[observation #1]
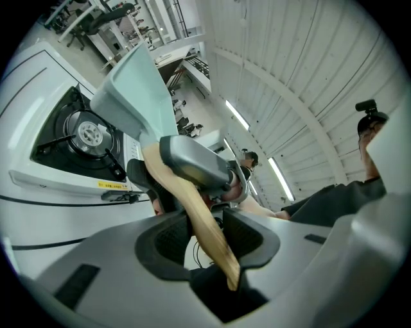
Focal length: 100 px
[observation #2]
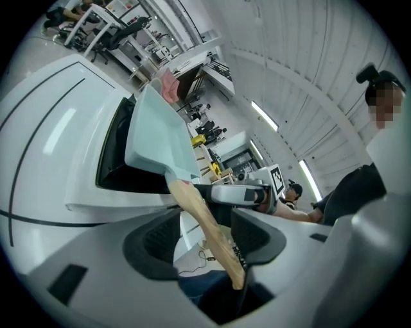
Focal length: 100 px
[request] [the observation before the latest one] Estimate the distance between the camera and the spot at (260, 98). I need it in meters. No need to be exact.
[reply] Depth: 1.9 m.
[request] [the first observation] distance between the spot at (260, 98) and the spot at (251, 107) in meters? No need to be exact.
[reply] Straight line: 0.5 m.
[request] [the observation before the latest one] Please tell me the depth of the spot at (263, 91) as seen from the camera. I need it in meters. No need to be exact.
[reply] Looks like 1.7 m.
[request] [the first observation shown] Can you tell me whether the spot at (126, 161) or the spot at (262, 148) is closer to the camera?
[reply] The spot at (126, 161).
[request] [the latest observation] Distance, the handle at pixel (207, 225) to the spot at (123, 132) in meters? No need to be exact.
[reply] Close to 0.2 m.
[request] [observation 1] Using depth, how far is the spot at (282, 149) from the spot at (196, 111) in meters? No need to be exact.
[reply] roughly 4.1 m
